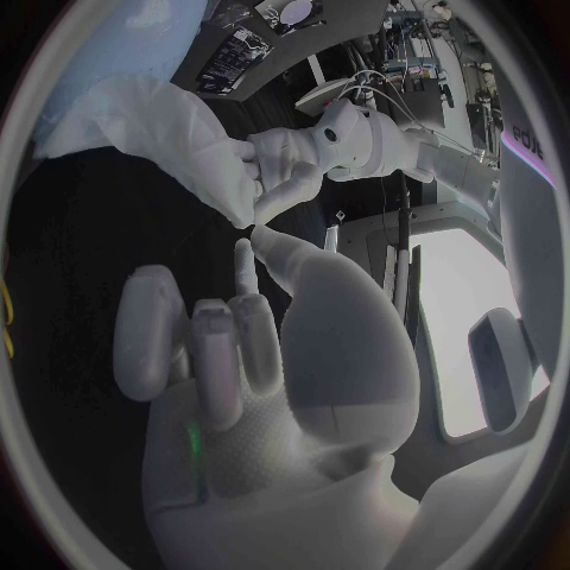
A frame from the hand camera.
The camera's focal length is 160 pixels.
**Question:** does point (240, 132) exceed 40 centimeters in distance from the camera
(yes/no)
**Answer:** Yes.

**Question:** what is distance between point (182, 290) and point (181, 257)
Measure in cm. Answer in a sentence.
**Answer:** That's roughly 11.2 centimeters.

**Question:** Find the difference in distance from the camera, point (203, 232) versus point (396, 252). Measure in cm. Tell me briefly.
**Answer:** 18.2 centimeters farther.

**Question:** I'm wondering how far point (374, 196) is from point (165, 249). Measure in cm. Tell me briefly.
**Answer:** About 306.8 centimeters, straight-line.

